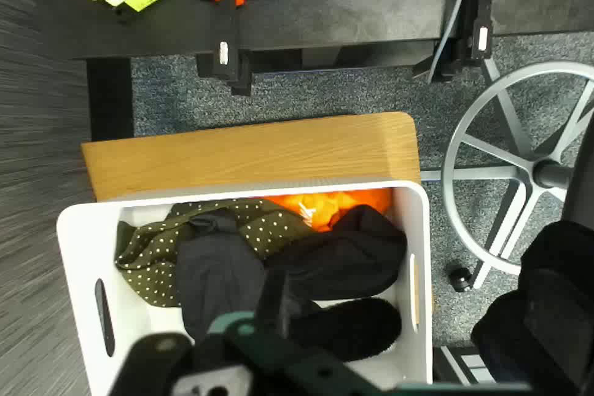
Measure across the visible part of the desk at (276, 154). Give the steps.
Actual size ≈ 45.3 cm
Edge pixels: (86, 165), (418, 146)
Size in the image = √((418 − 86)² + (165 − 146)²) = 333 px
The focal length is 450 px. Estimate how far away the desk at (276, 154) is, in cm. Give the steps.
Depth = focal length × actual size ÷ size in the image = 450 × 45.3 ÷ 333 = 61.2 cm
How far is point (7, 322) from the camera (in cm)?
72.2
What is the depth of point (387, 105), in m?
1.259
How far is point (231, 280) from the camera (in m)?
0.574
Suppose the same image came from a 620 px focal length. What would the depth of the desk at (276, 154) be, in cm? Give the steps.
Depth = focal length × actual size ÷ size in the image = 620 × 45.3 ÷ 333 = 84.3 cm
